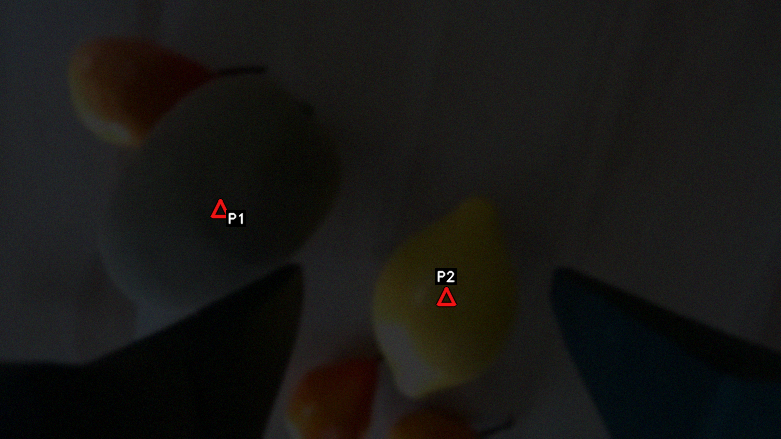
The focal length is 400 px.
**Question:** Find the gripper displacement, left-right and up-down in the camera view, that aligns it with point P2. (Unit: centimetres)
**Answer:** right 0.5, down 0.2

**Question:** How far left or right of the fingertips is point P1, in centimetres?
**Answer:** left 5.1

